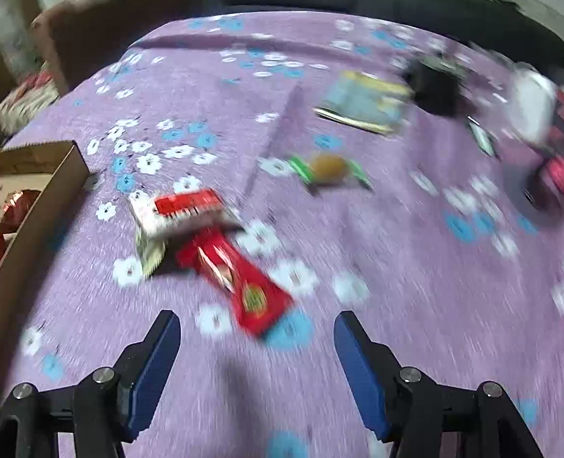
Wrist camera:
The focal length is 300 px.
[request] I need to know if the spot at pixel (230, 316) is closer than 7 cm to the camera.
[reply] nope
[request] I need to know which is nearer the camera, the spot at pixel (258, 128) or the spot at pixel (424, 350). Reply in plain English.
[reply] The closer one is the spot at pixel (424, 350).
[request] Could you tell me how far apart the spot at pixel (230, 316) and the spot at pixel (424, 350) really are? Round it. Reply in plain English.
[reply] They're about 11 cm apart.
